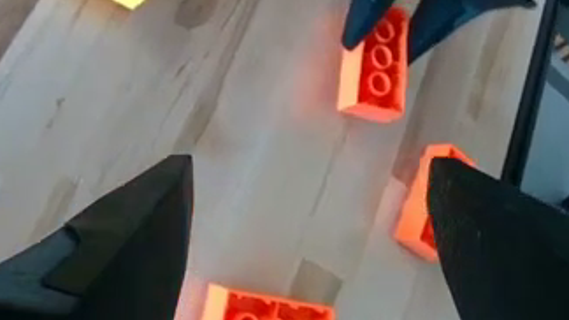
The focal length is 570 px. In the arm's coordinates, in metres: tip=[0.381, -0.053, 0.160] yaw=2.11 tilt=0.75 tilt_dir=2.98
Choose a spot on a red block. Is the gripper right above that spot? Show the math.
Red block: at (376, 66)
Where the gripper would land: (94, 196)
Offset right in the picture: about 0.149 m
Offset up in the picture: about 0.073 m
Picture right, in the arm's axes = (cos(yaw), sin(yaw)) = (cos(2.11), sin(2.11)) = (-0.513, 0.858)
Picture up, in the arm's axes = (-sin(yaw), cos(yaw)) = (-0.858, -0.513)
Move = offset right * picture right + offset up * picture up = 0.149 * (-0.513, 0.858) + 0.073 * (-0.858, -0.513) = (-0.139, 0.090) m
Target = tip + move = (0.381, -0.053) + (-0.139, 0.090) = (0.242, 0.037) m
Distance to move = sqrt((-0.139)^2 + 0.090^2) = 0.166 m
Lined up (within 0.02 m)? 0.166 >= 0.02, so no
